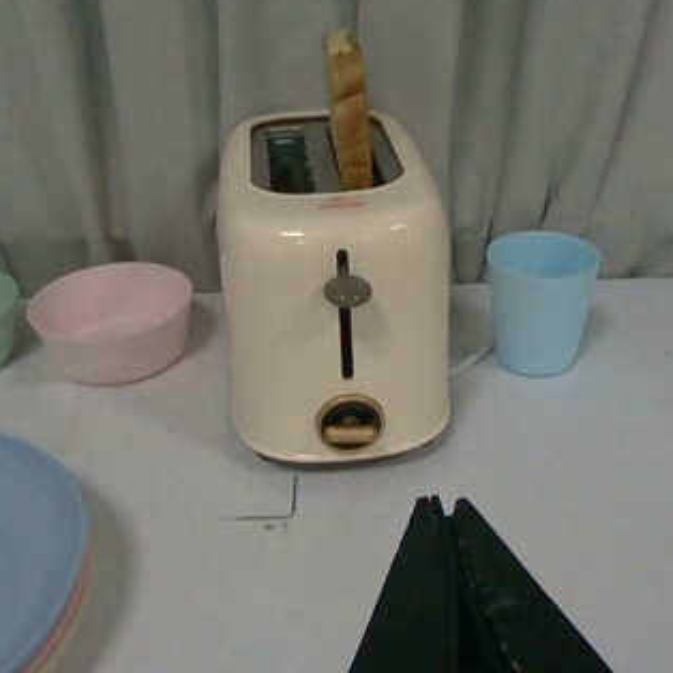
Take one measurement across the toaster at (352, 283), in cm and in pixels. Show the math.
Real size ≈ 12.6 cm
Edges: (223, 294), (449, 276)
Size in the image = √((449 - 223)² + (294 - 276)²) = 227 px
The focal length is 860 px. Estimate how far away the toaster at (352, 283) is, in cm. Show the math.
Depth = focal length · real size / size in the image = 860 · 12.6 / 227 = 47.7 cm
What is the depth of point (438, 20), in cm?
57.4
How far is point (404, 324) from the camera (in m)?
0.467
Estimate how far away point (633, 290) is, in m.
0.692
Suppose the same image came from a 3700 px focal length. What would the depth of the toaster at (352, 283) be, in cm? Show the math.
Depth = focal length · real size / size in the image = 3700 · 12.6 / 227 = 205.4 cm
